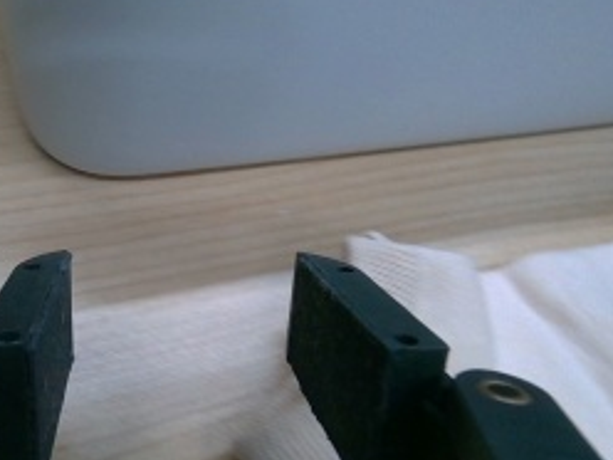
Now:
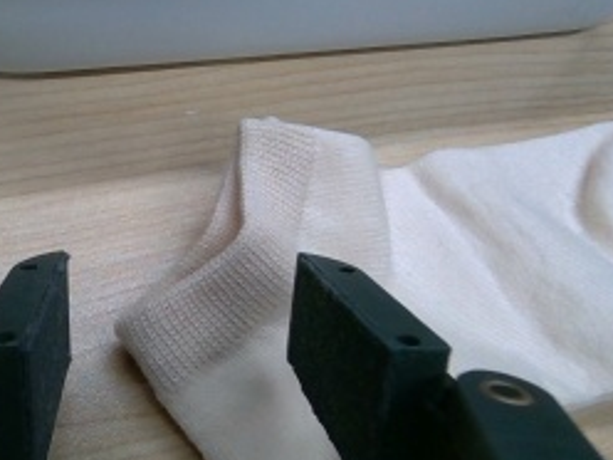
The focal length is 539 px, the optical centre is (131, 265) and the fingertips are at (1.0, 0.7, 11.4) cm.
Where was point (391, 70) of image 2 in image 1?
[475, 163]
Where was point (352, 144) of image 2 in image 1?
[456, 259]
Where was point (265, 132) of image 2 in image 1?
[372, 250]
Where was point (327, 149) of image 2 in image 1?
[433, 268]
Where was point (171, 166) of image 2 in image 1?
[270, 268]
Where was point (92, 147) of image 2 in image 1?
[193, 249]
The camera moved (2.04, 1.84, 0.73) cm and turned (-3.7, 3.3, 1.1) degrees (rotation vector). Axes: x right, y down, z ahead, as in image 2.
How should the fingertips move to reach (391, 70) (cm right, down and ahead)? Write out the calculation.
In image 1: (475, 163)
Lens distortion: small
Corrected for the turn = (475, 163) rotated by (3.7, -3.3, -1.1) degrees = (435, 124)
Disparity in y = 124 − 70 = 54 px
Pixels from centre = 124 − 265 = -141 px
Depth = (focal length × move down − pixels from centre × move ahead) ÷ disparity = (539 × 1.84 − (-141) × 0.73) ÷ 54 = (991.76 − (-102.93)) ÷ 54 = 1094.69 ÷ 54 = 20.3 cm
Right of the camera = (x − centre x) × depth ÷ focal length = (391 − 131) × 20.3 ÷ 539 = 9.8 cm
Down from the camera = (y − centre y) × depth ÷ focal length = (70 − 265) × 20.3 ÷ 539 = -7.3 cm
Offset = (right, down, depth) − fingertips = (9.8, -7.3, 20.3) − (1.0, 0.7, 11.4) = (8.8, -8.0, 8.9) cm
If I closed now, would that point be between the fingertips? no
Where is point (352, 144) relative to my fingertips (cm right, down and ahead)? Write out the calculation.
In image 1: (456, 259)
Lens distortion: small
Corrected for the turn = (456, 259) rotated by (3.7, -3.3, -1.1) degrees = (415, 219)
Disparity in y = 219 − 144 = 75 px
Pixels from centre = 219 − 265 = -46 px
Depth = (focal length × move down − pixels from centre × move ahead) ÷ disparity = (539 × 1.84 − (-46) × 0.73) ÷ 75 = (991.76 − (-33.58)) ÷ 75 = 1025.34 ÷ 75 = 13.7 cm
Right of the camera = (x − centre x) × depth ÷ focal length = (352 − 131) × 13.7 ÷ 539 = 5.6 cm
Down from the camera = (y − centre y) × depth ÷ focal length = (144 − 265) × 13.7 ÷ 539 = -3.1 cm
Offset = (right, down, depth) − fingertips = (5.6, -3.1, 13.7) − (1.0, 0.7, 11.4) = (4.6, -3.8, 2.3) cm
If I closed now, would that point be between the fingertips? no
